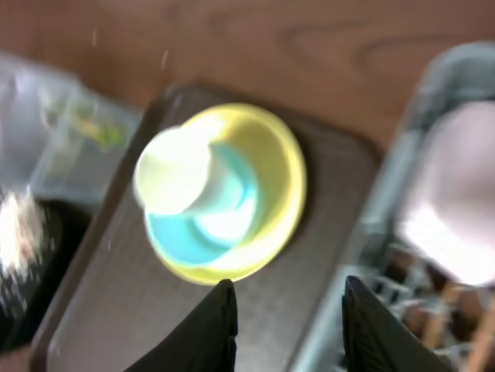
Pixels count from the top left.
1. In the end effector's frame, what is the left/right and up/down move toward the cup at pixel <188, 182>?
Left by 3.1 in, down by 1.7 in
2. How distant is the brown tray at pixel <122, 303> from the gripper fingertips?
About 14.0 in
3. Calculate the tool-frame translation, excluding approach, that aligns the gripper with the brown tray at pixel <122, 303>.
Left by 7.3 in, down by 8.3 in
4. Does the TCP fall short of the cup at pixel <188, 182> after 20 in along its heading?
No
